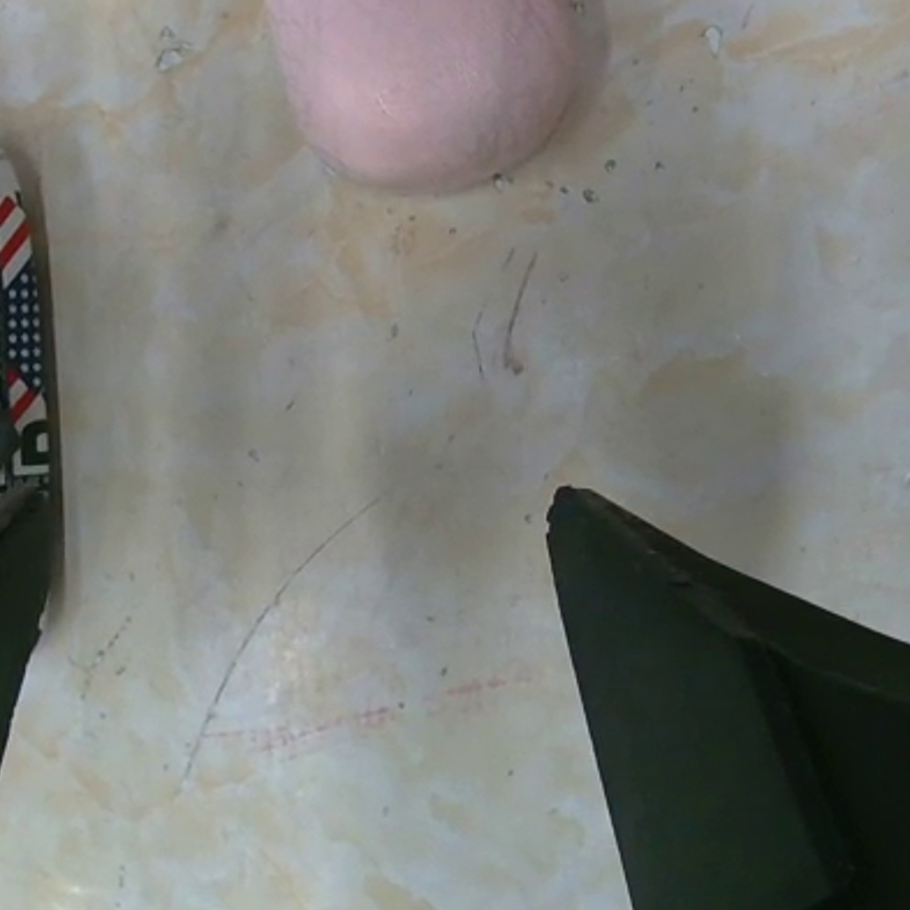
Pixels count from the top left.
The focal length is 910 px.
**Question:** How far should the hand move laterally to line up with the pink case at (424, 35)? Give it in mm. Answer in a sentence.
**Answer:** The left/right gap between the gripper fingers and the pink case at (424, 35) measures 23 mm right.

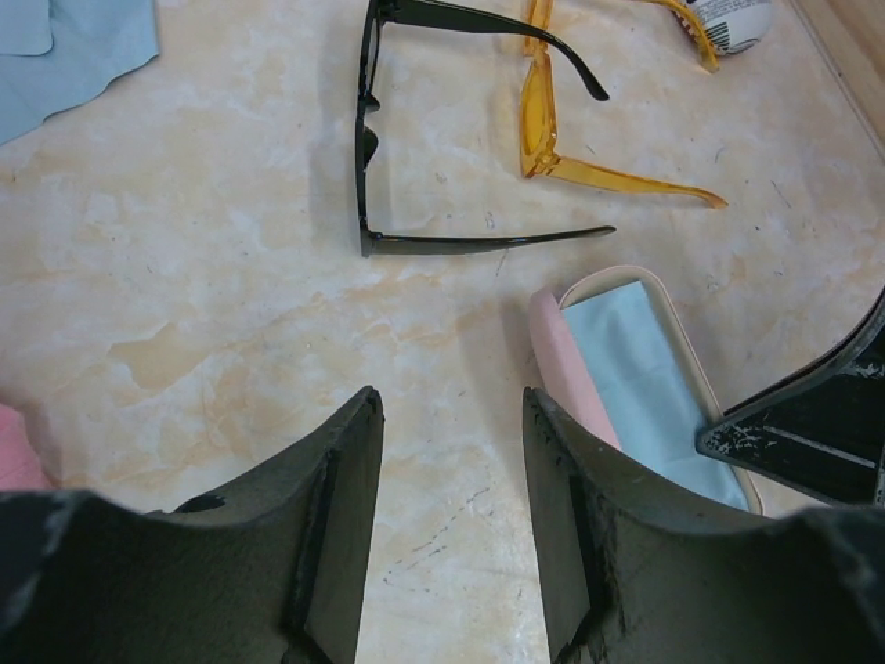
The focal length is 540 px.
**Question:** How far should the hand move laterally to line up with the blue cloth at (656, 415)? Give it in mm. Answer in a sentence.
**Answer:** The left/right gap between the gripper fingers and the blue cloth at (656, 415) measures 106 mm right.

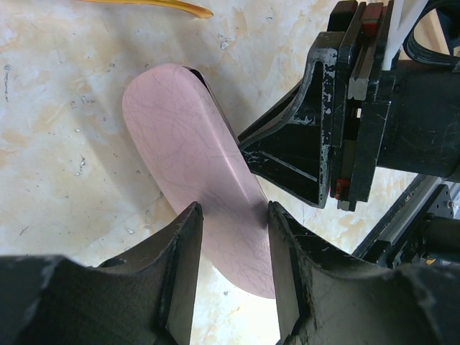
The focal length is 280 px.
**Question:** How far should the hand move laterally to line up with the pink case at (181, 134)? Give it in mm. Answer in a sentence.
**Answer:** The left/right gap between the gripper fingers and the pink case at (181, 134) measures 26 mm left.

